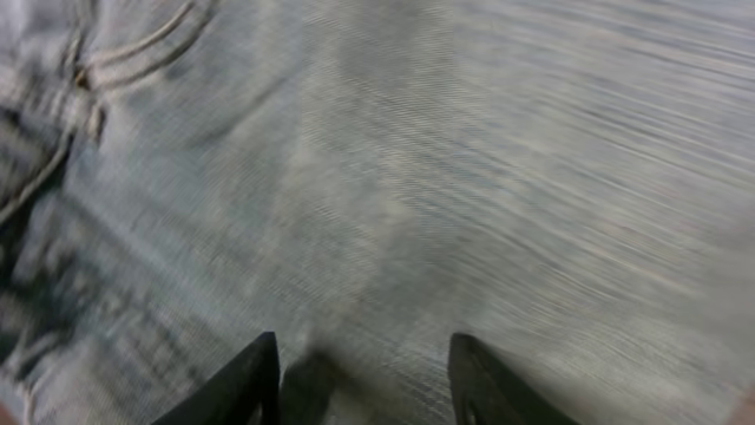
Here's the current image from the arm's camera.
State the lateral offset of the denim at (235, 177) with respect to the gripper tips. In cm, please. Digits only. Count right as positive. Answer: -4.8
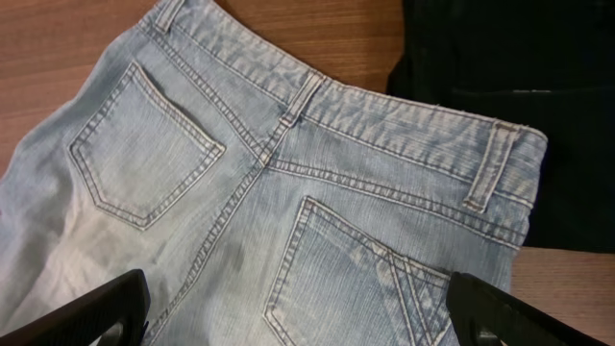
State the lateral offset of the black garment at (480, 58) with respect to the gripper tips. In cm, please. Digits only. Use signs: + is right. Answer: 12.3
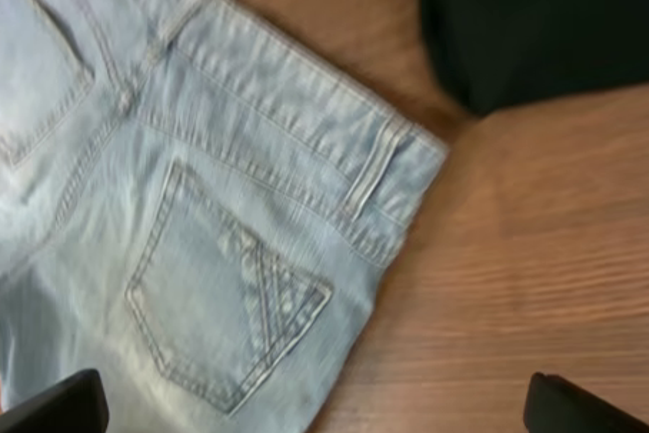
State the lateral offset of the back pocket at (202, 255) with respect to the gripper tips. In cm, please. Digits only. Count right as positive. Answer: -8.1
